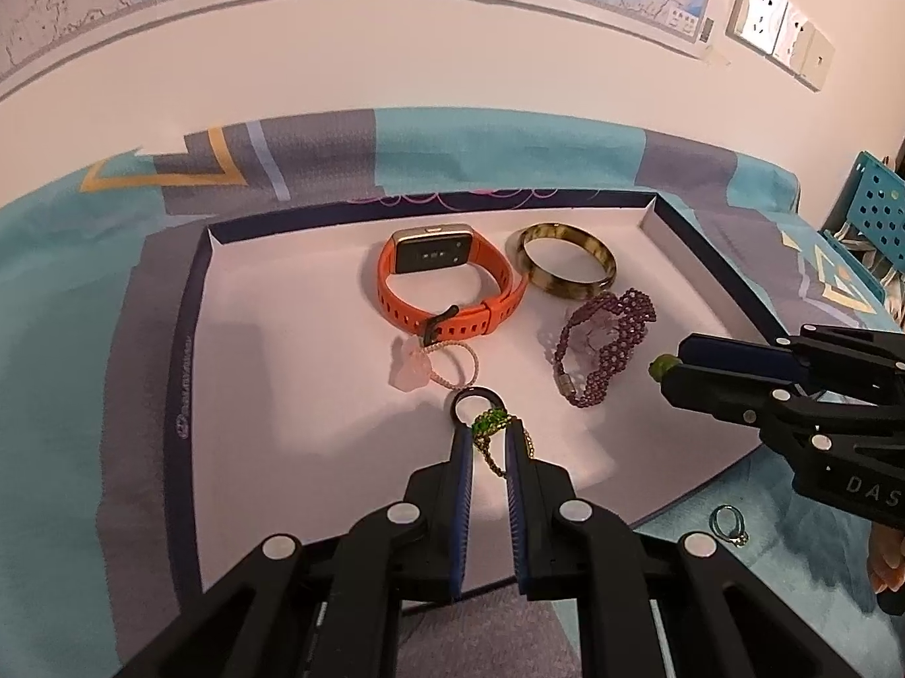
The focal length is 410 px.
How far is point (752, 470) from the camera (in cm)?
16.3
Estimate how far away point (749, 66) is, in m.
0.315
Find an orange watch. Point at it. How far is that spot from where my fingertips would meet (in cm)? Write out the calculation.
Where the fingertips would meet: pixel (484, 436), depth ≈ 13.1 cm
Orange watch: pixel (421, 249), depth ≈ 19.8 cm
Ahead = object depth − fingertip depth = 19.8 − 13.1 = 6.7 cm
Right of the fingertips ≈ -3.2 cm
Down from the fingertips ≈ -7.5 cm
Distance = √(ahead² + right² + down²) = √(6.7² + (-3.2)² + (-7.5)²) = 10.6 cm
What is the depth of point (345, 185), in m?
0.276
